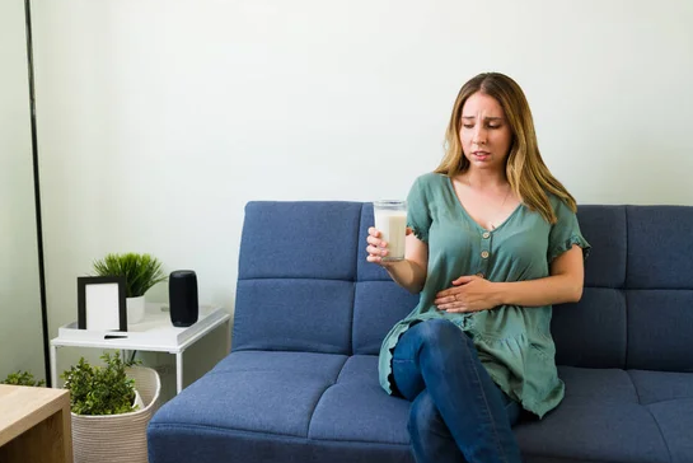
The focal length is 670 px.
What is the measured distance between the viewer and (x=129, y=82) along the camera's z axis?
2484 mm

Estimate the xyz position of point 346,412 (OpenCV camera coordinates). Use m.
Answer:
(0.00, 0.43, 1.59)

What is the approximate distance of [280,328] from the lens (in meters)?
2.09

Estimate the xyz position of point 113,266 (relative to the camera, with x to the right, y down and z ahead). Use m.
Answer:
(-0.79, 0.12, 2.26)

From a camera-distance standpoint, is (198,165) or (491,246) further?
(198,165)

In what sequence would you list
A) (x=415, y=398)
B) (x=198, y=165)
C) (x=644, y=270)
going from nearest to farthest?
(x=415, y=398) → (x=644, y=270) → (x=198, y=165)

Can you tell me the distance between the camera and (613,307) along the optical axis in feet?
6.38

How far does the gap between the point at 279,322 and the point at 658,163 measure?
1329 mm

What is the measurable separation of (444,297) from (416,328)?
0.80 feet

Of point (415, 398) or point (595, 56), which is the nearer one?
point (415, 398)

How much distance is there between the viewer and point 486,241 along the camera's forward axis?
1.79 m

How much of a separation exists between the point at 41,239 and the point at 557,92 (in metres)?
1.93

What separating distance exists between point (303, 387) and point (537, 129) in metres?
1.16

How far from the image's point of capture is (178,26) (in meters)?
2.42

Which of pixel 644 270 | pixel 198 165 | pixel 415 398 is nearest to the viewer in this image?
pixel 415 398

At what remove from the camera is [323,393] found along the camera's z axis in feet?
5.63

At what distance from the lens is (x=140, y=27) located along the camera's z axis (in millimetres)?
2450

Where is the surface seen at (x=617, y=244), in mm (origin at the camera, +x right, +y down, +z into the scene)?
(800, 39, 1979)

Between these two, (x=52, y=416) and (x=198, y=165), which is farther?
(x=198, y=165)

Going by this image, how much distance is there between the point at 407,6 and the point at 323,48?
32cm

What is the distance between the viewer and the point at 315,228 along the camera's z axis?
2130 millimetres

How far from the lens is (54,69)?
2.54 metres

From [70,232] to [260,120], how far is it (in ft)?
2.95
